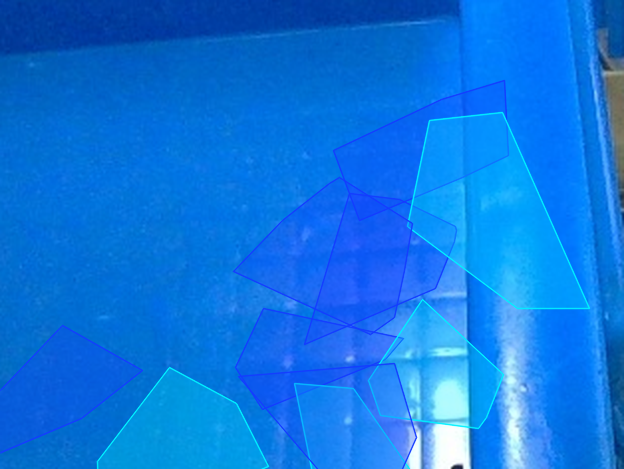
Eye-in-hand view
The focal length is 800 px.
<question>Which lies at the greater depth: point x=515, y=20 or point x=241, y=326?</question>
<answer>Point x=241, y=326.</answer>
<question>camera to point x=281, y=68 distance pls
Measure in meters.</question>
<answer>0.321 metres.</answer>
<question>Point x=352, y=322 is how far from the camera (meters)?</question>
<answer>0.265 metres.</answer>
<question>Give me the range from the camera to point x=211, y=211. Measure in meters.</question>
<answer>0.299 metres.</answer>
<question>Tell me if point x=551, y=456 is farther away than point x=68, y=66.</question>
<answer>Nope.</answer>
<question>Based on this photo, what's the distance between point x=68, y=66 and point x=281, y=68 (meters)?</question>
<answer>0.086 metres.</answer>
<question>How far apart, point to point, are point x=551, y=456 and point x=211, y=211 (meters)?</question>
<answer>0.233 metres.</answer>
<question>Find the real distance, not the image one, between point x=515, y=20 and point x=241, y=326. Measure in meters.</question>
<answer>0.184 metres.</answer>
